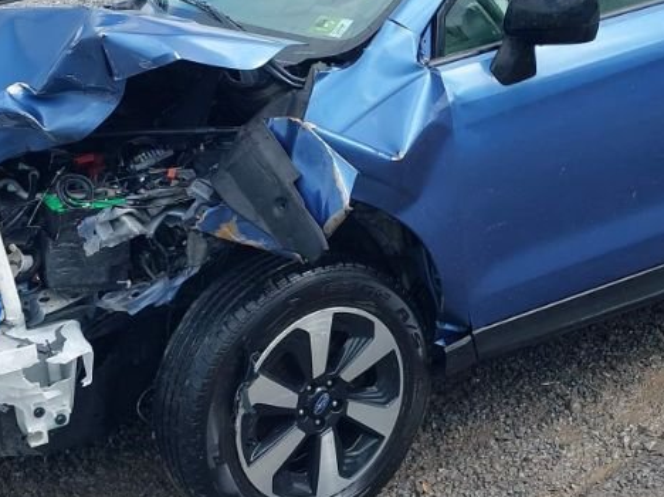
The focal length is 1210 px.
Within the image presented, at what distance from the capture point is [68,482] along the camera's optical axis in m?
3.57

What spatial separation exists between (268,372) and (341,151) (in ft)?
1.89

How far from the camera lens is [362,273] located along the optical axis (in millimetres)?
3080

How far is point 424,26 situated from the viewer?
3.11 metres

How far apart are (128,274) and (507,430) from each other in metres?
1.31

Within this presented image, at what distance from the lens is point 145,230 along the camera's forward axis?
2905mm

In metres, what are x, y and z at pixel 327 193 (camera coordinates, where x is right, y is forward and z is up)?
(-0.01, 2.81, 0.13)

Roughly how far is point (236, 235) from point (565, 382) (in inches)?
59.2

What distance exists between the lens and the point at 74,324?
2.88 metres

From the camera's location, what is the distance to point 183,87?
3134mm

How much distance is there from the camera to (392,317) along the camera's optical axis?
3.14m

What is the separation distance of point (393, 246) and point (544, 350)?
1.16m

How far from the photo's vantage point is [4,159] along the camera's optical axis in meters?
2.85

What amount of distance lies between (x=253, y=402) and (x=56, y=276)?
0.56 m

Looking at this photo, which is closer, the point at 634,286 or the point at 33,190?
the point at 33,190

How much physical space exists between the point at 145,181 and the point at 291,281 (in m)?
0.45

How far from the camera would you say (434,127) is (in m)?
3.03

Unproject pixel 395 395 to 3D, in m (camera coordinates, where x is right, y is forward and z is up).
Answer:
(0.17, 3.23, -0.38)

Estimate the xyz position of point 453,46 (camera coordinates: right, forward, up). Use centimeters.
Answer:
(32, 315, 53)
